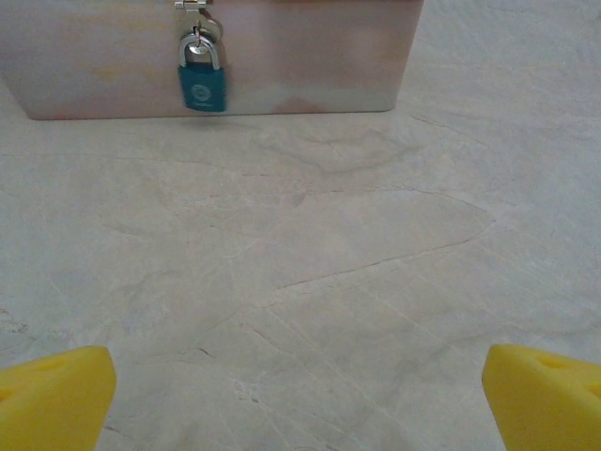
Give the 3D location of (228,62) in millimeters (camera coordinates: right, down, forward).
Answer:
(-37, -91, 203)

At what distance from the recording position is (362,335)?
15.3 cm

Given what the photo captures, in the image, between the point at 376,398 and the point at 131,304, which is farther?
the point at 131,304

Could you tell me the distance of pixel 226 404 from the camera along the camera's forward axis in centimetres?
13.7

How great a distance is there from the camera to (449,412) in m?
0.136

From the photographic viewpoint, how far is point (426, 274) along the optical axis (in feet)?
0.560

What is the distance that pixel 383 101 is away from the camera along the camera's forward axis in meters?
0.234

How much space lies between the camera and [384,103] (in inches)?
9.31

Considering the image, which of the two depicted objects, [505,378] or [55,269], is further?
[55,269]

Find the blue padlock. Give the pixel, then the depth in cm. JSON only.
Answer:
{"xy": [203, 85], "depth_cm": 20.2}

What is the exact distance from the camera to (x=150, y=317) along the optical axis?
156mm

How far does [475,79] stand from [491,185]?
0.349ft

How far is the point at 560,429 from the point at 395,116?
0.664 feet

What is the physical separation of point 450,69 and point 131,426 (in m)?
0.295

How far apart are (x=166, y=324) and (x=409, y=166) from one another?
153 millimetres

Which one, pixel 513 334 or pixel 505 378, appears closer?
pixel 505 378

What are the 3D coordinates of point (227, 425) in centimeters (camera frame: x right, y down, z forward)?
(-2.4, 7.2, 13.3)

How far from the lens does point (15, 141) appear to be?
219 mm
